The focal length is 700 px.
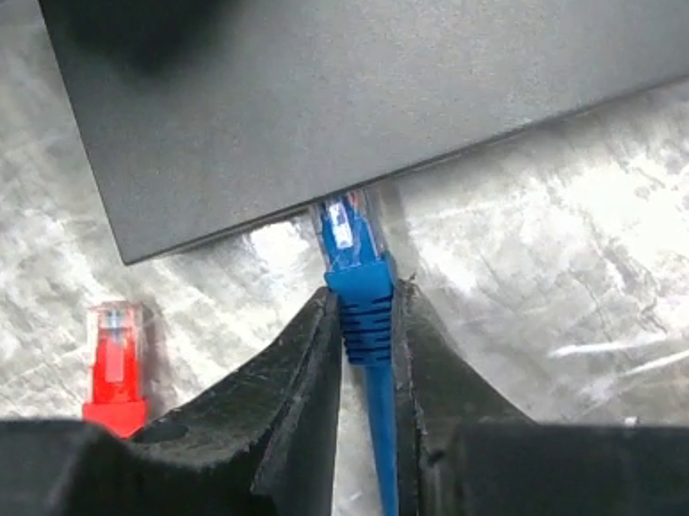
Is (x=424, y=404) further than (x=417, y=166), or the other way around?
(x=417, y=166)

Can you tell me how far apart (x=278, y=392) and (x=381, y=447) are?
0.067m

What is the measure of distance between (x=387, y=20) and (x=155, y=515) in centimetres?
10.0

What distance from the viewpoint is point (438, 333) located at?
11.1 centimetres

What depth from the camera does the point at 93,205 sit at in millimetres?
168

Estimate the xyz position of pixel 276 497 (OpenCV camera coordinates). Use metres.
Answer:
(-0.007, 0.024, 0.071)

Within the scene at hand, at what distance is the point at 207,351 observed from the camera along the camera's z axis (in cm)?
16.6

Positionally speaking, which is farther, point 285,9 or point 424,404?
point 285,9

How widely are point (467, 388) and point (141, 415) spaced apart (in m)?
0.096

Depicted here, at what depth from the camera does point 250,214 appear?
0.137 meters

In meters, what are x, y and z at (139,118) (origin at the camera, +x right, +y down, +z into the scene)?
(-0.040, -0.028, 0.139)

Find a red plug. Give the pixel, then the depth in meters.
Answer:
(118,360), 0.163 meters

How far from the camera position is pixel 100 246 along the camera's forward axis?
0.169m

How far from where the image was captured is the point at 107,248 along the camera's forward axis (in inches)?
6.62

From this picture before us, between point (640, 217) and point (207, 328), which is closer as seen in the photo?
point (640, 217)

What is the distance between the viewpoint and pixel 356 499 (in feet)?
0.533

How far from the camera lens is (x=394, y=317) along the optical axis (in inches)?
4.79

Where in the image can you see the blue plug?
[355,260]
